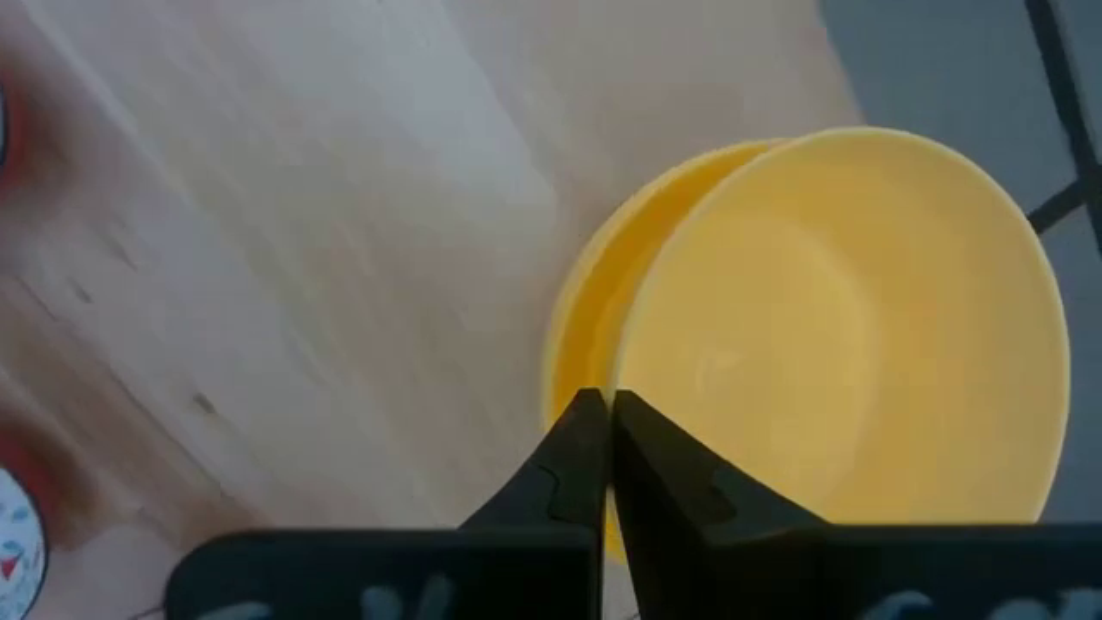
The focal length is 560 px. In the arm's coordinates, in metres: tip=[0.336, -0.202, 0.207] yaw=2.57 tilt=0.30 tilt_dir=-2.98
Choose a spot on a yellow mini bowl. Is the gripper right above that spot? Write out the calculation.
Yellow mini bowl: pixel (832, 326)
Going straight down, the gripper lands at: (537, 335)
Gap right in the image ≈ 0.076 m
Gap up in the image ≈ 0.008 m
Image right, in the arm's axes = (cos(yaw), sin(yaw)) = (cos(2.57), sin(2.57)) = (-0.841, 0.541)
Image up, in the arm's axes = (-sin(yaw), cos(yaw)) = (-0.541, -0.841)
Move = gap right × image right + gap up × image up = 0.076 × (-0.841, 0.541) + 0.008 × (-0.541, -0.841) = (-0.068, 0.034) m
Target = tip + move = (0.336, -0.202) + (-0.068, 0.034) = (0.268, -0.168) m
Distance to move = √((-0.068)² + 0.034²) = 0.076 m
Lined up (within 0.02 m)? 0.076 ≥ 0.02, so no
